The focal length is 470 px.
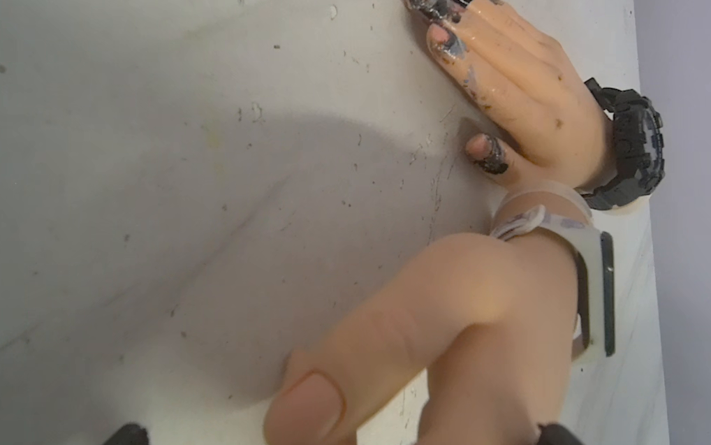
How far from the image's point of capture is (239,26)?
0.457 ft

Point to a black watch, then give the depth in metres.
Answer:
(632, 149), 0.275 metres

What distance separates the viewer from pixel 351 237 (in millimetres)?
174

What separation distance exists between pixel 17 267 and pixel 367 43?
0.138 m

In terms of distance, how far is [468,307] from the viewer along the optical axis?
11.5 centimetres

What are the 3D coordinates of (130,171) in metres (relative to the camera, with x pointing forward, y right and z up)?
(0.115, -0.056, 0.012)

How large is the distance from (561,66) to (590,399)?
9.45 inches

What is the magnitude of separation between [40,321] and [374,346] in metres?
0.071

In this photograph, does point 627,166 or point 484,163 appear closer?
point 484,163

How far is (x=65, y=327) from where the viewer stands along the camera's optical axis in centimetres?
10.5

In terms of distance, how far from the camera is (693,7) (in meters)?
0.581

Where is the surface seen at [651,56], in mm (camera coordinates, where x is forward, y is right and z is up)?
(611, 391, 206)

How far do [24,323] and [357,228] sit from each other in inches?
4.17

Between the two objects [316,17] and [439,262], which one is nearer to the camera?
[439,262]

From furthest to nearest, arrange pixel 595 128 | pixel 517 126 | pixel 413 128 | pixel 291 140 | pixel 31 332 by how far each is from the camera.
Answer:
pixel 595 128 → pixel 517 126 → pixel 413 128 → pixel 291 140 → pixel 31 332

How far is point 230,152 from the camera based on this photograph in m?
0.137

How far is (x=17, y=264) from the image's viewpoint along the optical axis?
9.8 cm

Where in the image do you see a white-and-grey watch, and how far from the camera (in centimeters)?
(595, 294), 17.3 centimeters

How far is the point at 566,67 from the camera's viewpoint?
0.251 meters
